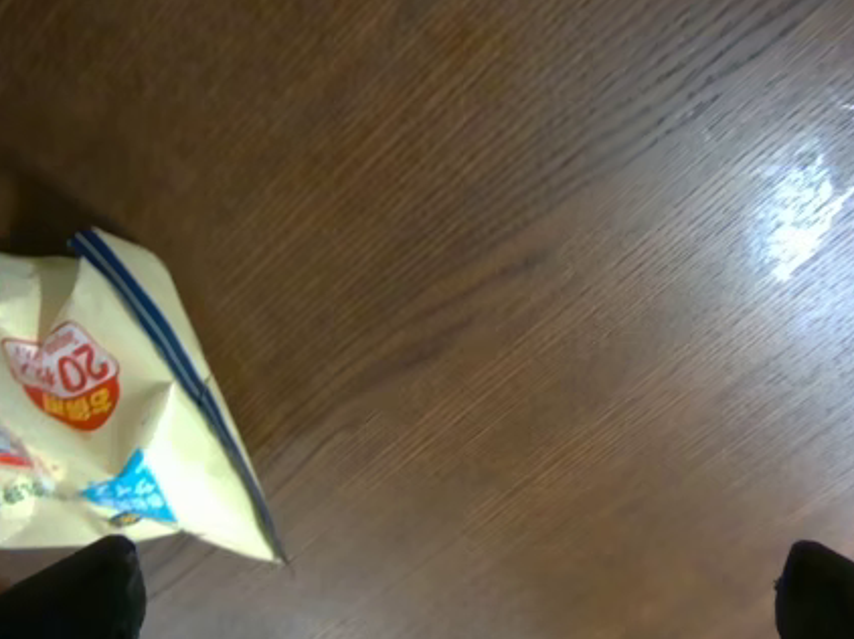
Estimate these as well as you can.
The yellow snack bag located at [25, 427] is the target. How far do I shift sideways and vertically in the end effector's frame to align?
Left: 12.7 centimetres, down: 3.4 centimetres.

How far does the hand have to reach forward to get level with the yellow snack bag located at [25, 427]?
9.0 centimetres.

